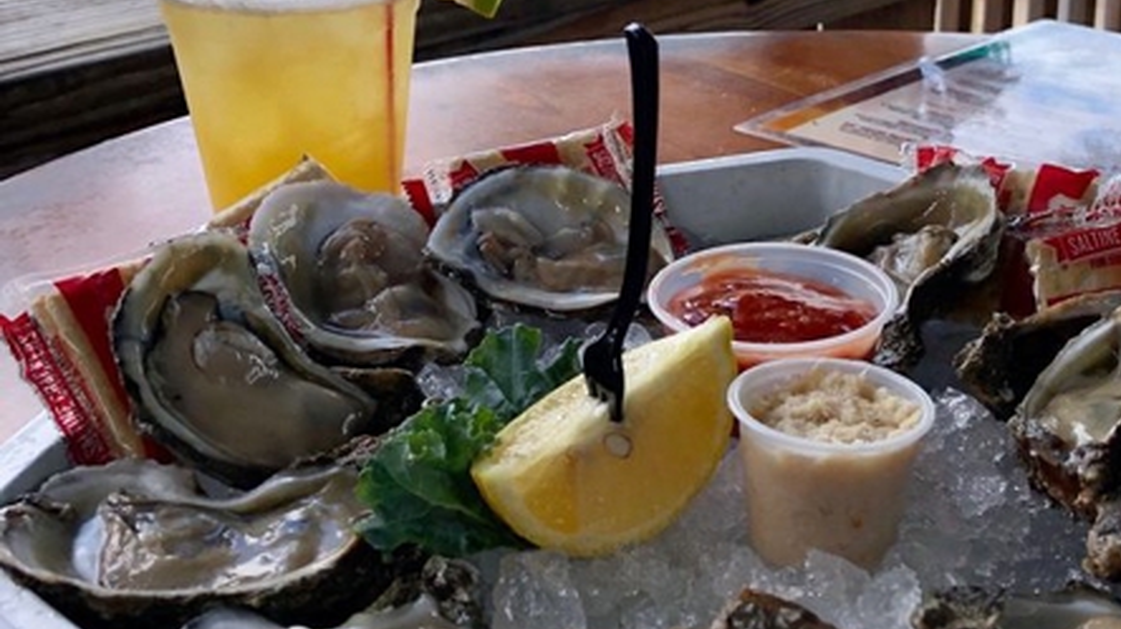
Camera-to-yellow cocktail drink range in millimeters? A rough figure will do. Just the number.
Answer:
699
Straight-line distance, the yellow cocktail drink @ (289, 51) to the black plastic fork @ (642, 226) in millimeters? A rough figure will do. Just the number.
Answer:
217
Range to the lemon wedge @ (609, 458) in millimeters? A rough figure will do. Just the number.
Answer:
505
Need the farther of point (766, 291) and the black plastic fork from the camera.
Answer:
point (766, 291)
